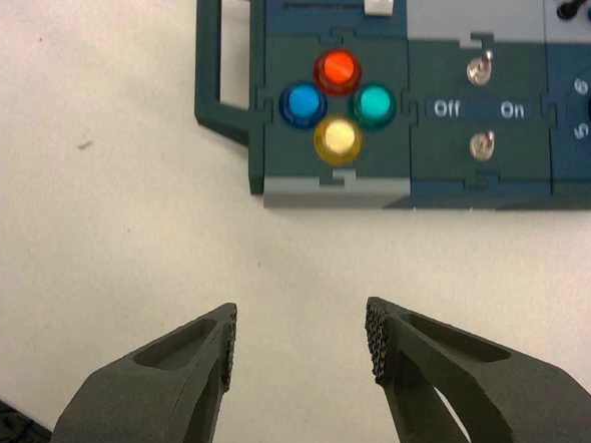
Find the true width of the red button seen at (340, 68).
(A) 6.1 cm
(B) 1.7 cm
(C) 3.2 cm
(C)
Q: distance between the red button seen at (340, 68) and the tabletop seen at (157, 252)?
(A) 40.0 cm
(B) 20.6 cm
(B)
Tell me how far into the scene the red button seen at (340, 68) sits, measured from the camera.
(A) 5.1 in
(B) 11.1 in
(B)
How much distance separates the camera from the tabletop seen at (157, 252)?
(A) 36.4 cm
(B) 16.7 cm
(A)
